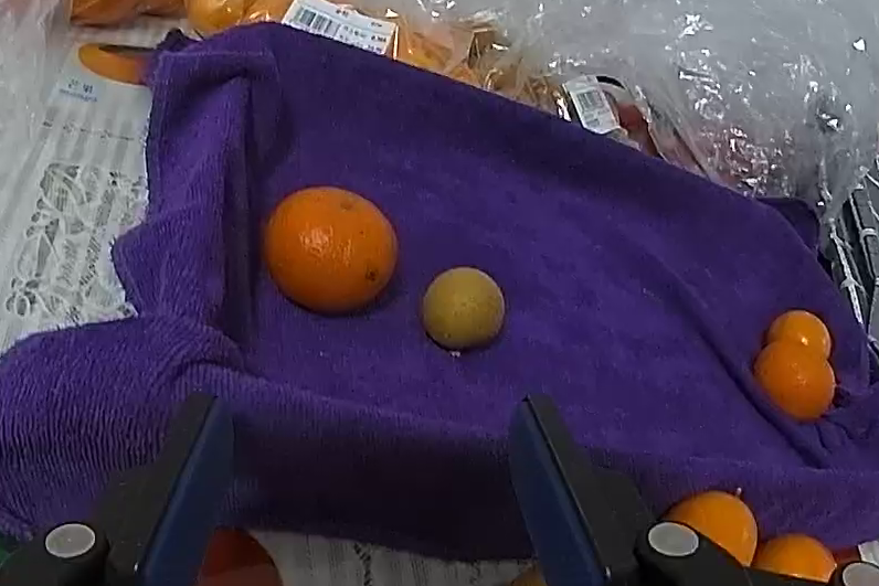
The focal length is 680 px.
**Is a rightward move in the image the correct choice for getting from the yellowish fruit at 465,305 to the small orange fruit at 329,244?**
no

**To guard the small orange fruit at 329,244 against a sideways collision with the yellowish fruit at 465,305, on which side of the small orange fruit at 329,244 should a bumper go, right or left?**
right

